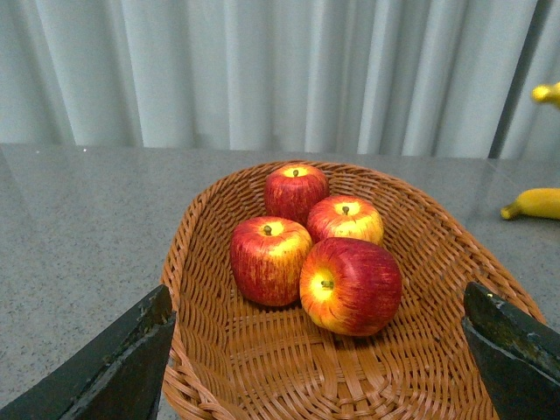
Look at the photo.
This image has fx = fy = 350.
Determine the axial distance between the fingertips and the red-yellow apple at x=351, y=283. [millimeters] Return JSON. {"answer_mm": 92}
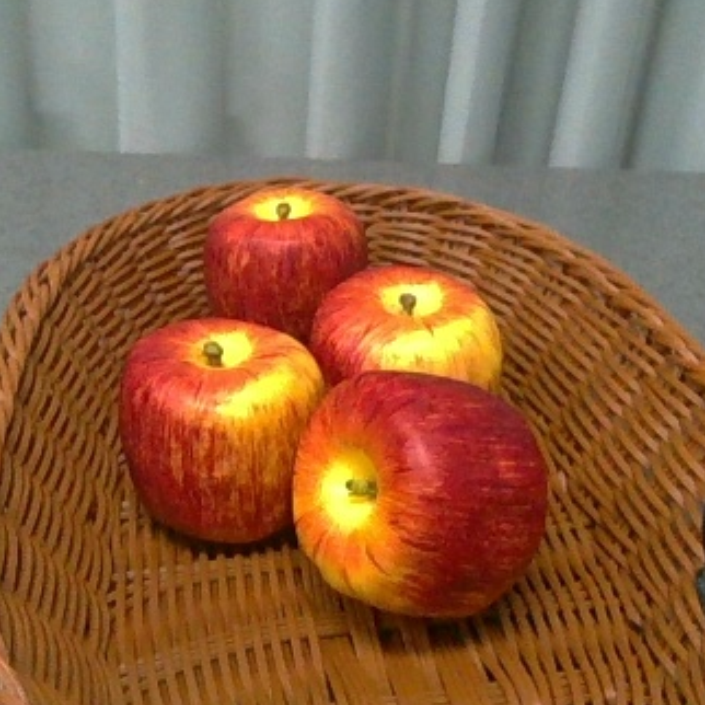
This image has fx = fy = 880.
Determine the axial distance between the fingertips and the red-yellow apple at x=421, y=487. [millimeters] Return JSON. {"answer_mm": 93}
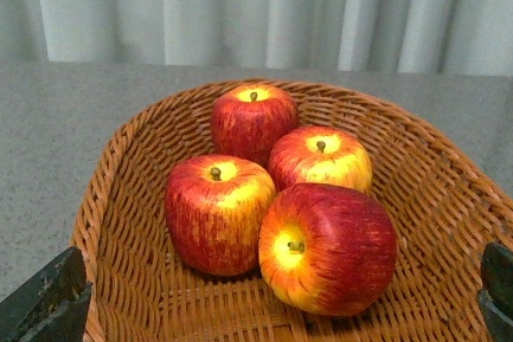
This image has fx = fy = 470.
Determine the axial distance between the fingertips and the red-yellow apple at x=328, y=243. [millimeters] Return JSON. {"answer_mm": 93}
